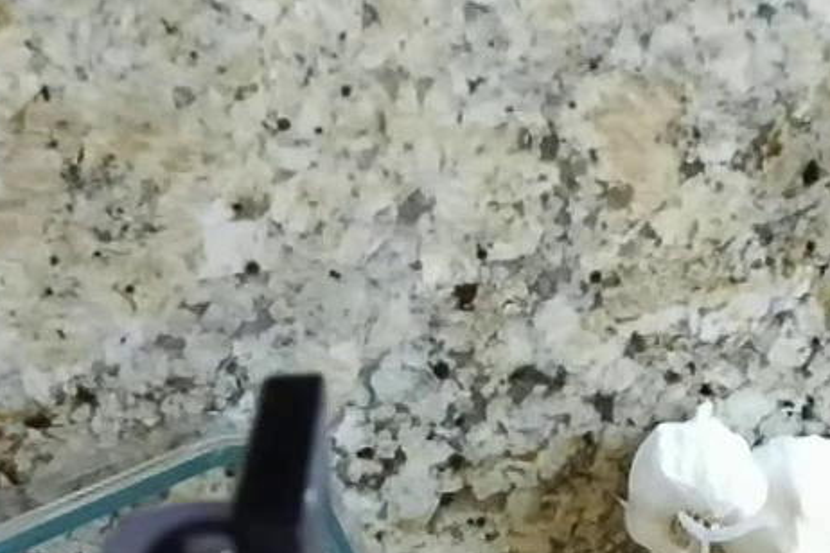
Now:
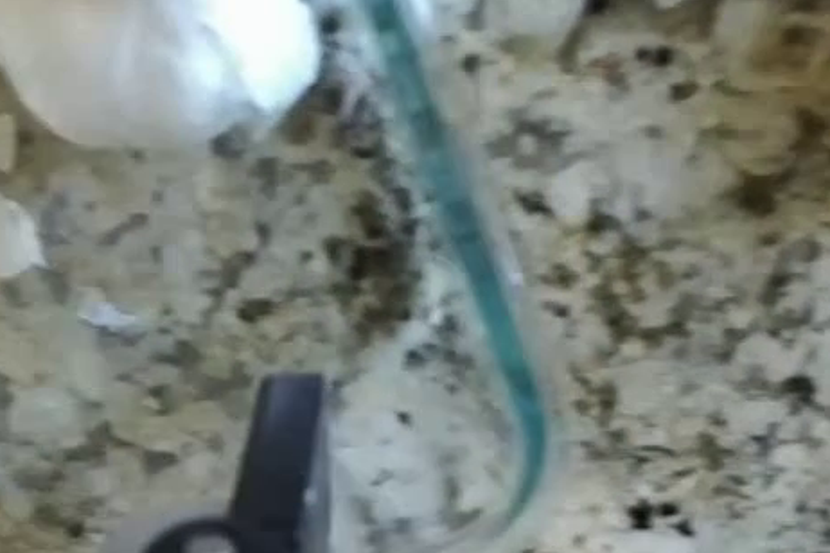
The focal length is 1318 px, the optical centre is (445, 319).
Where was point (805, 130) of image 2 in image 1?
[554, 547]
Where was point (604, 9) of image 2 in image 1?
[450, 503]
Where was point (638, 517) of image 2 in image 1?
out of view
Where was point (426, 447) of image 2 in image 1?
out of view
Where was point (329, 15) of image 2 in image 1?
hidden
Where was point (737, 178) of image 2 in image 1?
out of view
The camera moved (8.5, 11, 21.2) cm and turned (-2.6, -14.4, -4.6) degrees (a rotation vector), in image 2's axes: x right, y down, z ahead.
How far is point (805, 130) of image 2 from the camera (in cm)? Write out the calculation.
Match in image 1: (554, 547)
Lens distortion: small
With the camera's turn undone = (554, 547) rotated by (2.6, 14.4, 4.6) degrees = (882, 518)
Shift in y = 518 − 130 = 388 px
Pixels from centre = 518 − 319 = 199 px
Depth = (focal length × move down − pixels from centre × move ahead) ÷ shift = (1318 × 11 − 199 × 21.2) ÷ 388 = (14498 − 4218.8) ÷ 388 = 10279.2 ÷ 388 = 26.5 cm
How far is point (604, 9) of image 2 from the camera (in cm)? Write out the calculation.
Match in image 1: (450, 503)
Lens distortion: small
With the camera's turn undone = (450, 503) rotated by (2.6, 14.4, 4.6) degrees = (774, 460)
Shift in y = 460 − 9 = 451 px
Pixels from centre = 460 − 319 = 141 px
Depth = (focal length × move down − pixels from centre × move ahead) ÷ shift = (1318 × 11 − 141 × 21.2) ÷ 451 = (14498 − 2989.2) ÷ 451 = 11508.8 ÷ 451 = 25.5 cm
